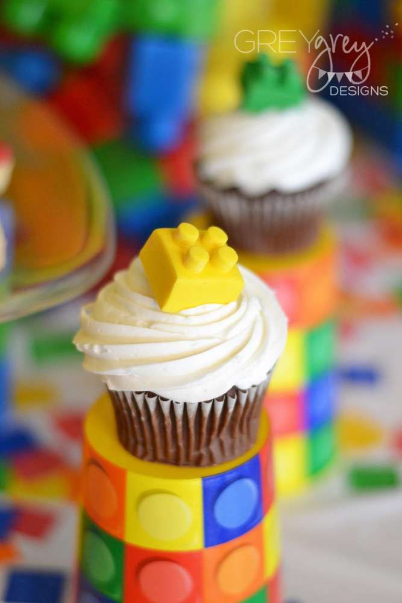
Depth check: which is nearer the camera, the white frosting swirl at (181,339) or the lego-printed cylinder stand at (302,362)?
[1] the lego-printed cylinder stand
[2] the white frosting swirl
2
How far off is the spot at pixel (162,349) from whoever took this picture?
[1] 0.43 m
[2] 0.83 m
1
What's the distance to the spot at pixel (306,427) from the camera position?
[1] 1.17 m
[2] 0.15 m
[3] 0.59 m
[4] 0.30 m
3
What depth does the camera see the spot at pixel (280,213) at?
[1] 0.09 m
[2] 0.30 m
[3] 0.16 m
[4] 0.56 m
4
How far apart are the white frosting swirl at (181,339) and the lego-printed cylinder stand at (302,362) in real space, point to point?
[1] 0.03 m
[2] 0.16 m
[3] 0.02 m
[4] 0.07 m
2
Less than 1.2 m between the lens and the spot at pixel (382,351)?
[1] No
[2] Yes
2
